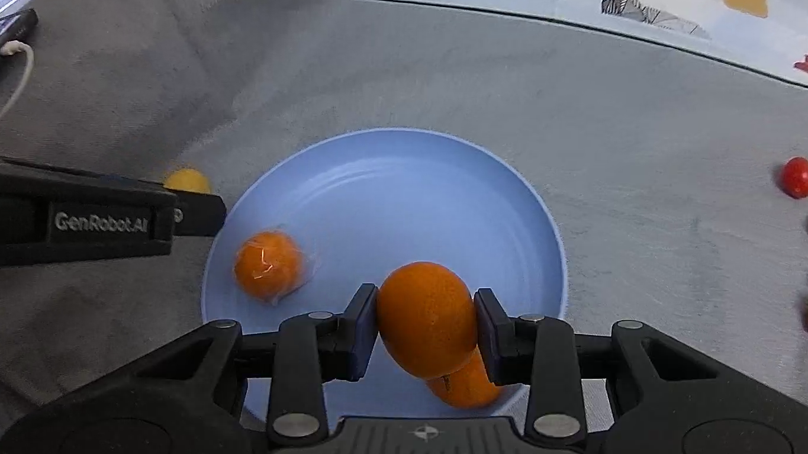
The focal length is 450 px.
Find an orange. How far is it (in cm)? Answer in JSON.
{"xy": [423, 304], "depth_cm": 12.5}
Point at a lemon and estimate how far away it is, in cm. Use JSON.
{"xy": [186, 179], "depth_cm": 17.7}
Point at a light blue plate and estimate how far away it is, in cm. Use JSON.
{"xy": [370, 203], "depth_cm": 27.5}
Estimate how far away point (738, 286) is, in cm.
22.1
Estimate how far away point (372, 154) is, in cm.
28.7
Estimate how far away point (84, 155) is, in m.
0.219
